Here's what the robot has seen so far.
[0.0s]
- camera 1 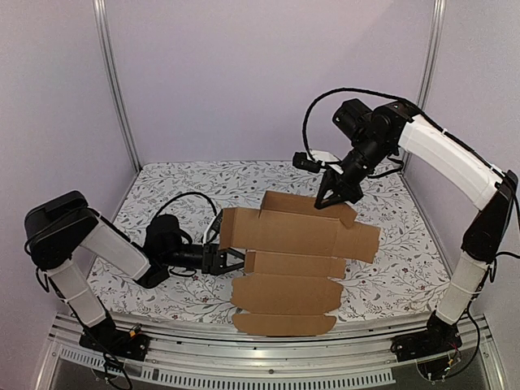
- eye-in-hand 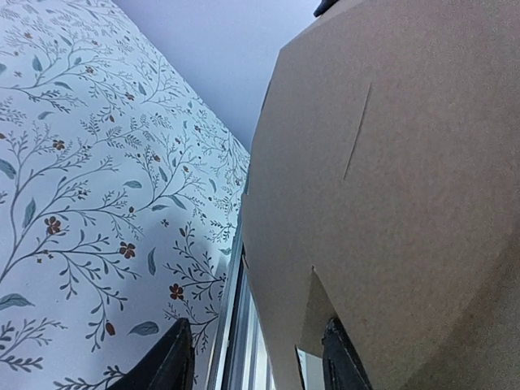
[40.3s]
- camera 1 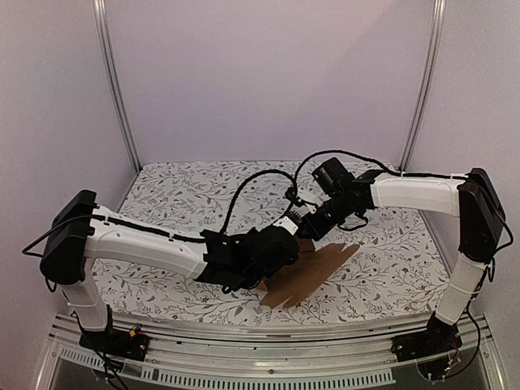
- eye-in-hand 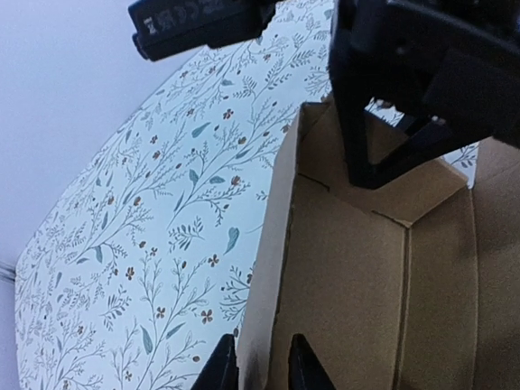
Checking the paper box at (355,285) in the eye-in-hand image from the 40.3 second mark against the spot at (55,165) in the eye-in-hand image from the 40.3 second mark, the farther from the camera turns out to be the spot at (55,165) in the eye-in-hand image from the 40.3 second mark.
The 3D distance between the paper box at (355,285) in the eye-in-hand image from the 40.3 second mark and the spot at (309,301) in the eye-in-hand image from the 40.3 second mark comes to 0.029 m.
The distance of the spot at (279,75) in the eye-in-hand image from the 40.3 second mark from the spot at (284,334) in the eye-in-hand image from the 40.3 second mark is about 0.327 m.
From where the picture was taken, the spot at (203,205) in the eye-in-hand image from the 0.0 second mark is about 0.380 m away.
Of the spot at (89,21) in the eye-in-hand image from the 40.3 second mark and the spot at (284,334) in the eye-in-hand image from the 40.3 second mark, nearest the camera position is the spot at (284,334) in the eye-in-hand image from the 40.3 second mark.
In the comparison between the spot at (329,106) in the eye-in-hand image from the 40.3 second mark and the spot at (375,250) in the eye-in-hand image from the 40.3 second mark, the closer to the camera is the spot at (329,106) in the eye-in-hand image from the 40.3 second mark.
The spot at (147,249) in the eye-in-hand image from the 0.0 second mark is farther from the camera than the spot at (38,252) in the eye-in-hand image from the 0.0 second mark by 0.098 m.
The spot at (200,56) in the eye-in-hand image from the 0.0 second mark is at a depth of 0.620 m.
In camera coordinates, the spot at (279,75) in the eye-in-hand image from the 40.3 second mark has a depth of 0.373 m.
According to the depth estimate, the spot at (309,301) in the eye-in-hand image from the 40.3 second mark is 0.136 m from the camera.
